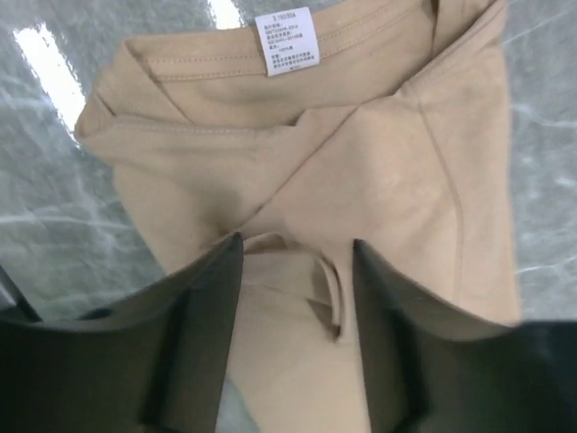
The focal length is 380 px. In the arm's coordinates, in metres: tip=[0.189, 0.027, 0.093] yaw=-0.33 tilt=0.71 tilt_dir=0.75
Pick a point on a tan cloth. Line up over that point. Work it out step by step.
Tan cloth: pixel (377, 144)
Spot straight below the gripper: (254, 200)
Offset right in the picture ≈ 0.082 m
Offset up in the picture ≈ 0.026 m
Picture right, in the arm's axes = (cos(yaw), sin(yaw)) = (cos(-0.33), sin(-0.33)) = (0.946, -0.324)
Picture up, in the arm's axes = (-sin(yaw), cos(yaw)) = (0.324, 0.946)
Move = offset right · picture right + offset up · picture up = 0.082 · (0.946, -0.324) + 0.026 · (0.324, 0.946) = (0.086, -0.002) m
Goal = tip + move = (0.189, 0.027) + (0.086, -0.002) = (0.275, 0.025) m
Length of the move = √(0.086² + (-0.002)²) = 0.086 m
Lined up before moving (within 0.02 m)? 0.086 ≥ 0.02, so no
